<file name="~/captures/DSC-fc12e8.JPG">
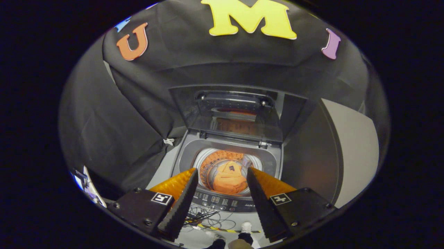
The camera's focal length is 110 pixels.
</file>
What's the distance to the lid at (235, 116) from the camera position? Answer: Roughly 29.6 cm from the viewpoint.
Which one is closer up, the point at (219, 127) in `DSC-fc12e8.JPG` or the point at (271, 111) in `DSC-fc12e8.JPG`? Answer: The point at (271, 111) in `DSC-fc12e8.JPG` is closer to the camera.
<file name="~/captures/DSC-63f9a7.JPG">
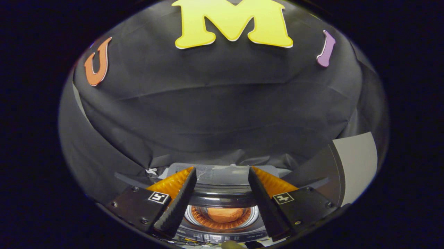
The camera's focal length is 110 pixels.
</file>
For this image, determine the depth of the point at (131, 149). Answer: Somewhere near 59.8 cm.
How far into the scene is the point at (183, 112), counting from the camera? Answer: I'd estimate 44.4 cm.
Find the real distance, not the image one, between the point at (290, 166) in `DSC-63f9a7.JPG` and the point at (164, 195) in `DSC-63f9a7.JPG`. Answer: They're about 101.1 cm apart.
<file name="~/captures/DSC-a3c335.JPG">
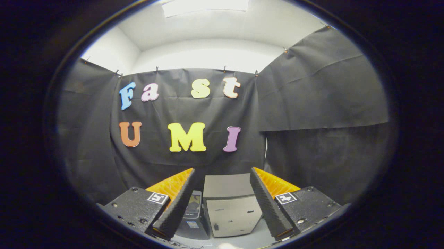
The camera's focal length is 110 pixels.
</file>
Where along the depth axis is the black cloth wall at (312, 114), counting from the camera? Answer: About 55.1 cm from the camera.
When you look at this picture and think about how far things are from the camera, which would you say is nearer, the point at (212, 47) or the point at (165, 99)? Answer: Looks like the point at (165, 99).
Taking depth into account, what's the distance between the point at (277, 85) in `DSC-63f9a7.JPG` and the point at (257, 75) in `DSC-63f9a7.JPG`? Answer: Somewhere around 9.8 cm.
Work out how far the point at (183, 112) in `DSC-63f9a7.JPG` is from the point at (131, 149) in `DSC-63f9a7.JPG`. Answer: They're about 62.0 cm apart.
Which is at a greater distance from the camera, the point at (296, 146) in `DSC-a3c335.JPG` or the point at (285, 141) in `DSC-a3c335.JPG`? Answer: That's the point at (285, 141) in `DSC-a3c335.JPG`.
